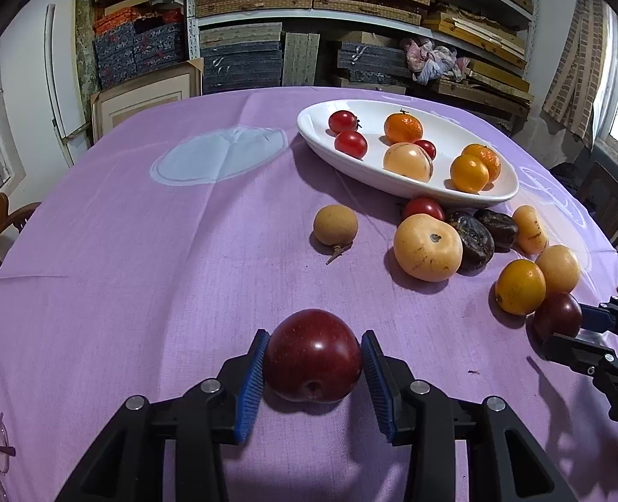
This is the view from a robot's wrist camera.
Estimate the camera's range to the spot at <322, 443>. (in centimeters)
9.3 cm
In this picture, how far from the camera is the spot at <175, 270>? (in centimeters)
15.9 cm
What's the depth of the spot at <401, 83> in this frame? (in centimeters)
113.4 cm
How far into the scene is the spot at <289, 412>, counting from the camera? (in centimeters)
10.3 cm
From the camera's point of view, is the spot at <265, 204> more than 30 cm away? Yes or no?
no
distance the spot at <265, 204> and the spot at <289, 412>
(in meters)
0.156 m
